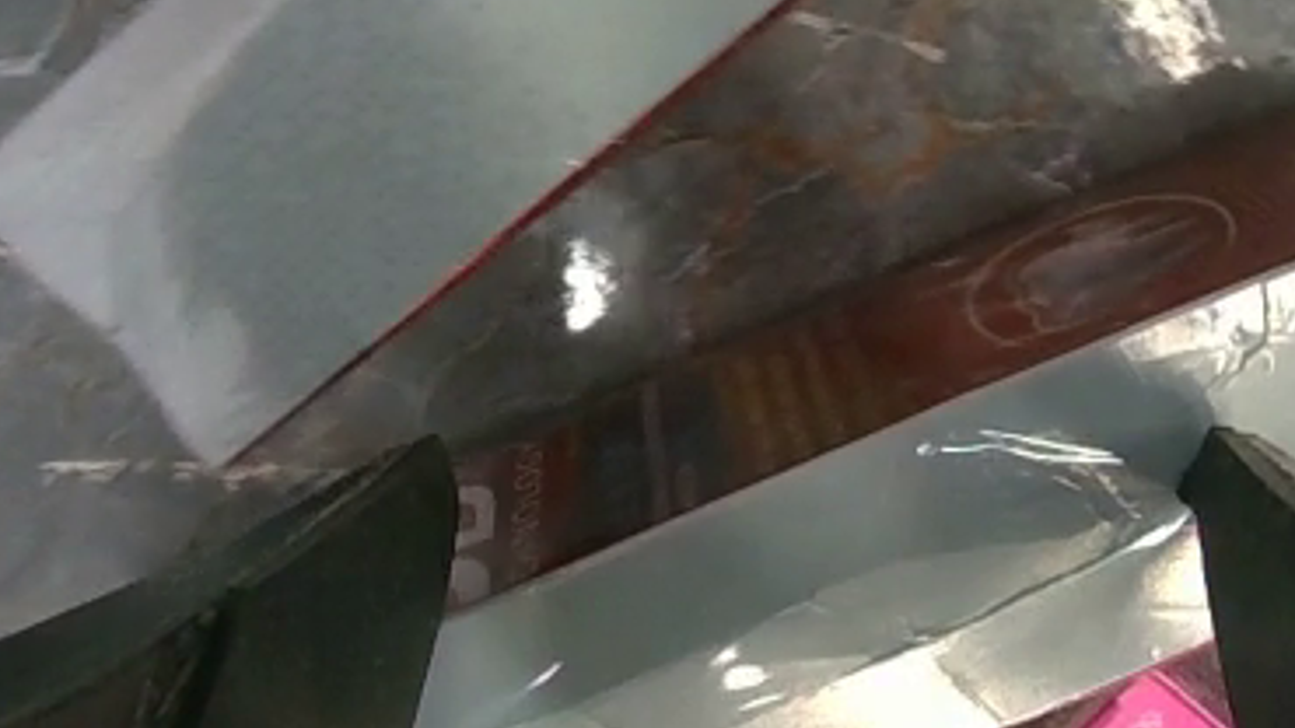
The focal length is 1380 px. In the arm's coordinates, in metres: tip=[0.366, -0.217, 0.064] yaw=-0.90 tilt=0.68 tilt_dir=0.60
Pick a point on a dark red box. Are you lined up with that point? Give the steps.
Dark red box: pixel (1100, 365)
Going straight down, the gripper lands at: (823, 470)
Offset right in the image ≈ 0.030 m
Offset up in the image ≈ 0.012 m
Image right, in the arm's axes = (cos(yaw), sin(yaw)) = (cos(-0.90), sin(-0.90)) = (0.622, -0.783)
Image up, in the arm's axes = (-sin(yaw), cos(yaw)) = (0.783, 0.622)
Move = offset right × image right + offset up × image up = 0.030 × (0.622, -0.783) + 0.012 × (0.783, 0.622) = (0.028, -0.016) m
Target = tip + move = (0.366, -0.217) + (0.028, -0.016) = (0.394, -0.233) m
Distance to move = √(0.028² + (-0.016)²) = 0.032 m
Lined up (within 0.02 m)? 0.032 ≥ 0.02, so no
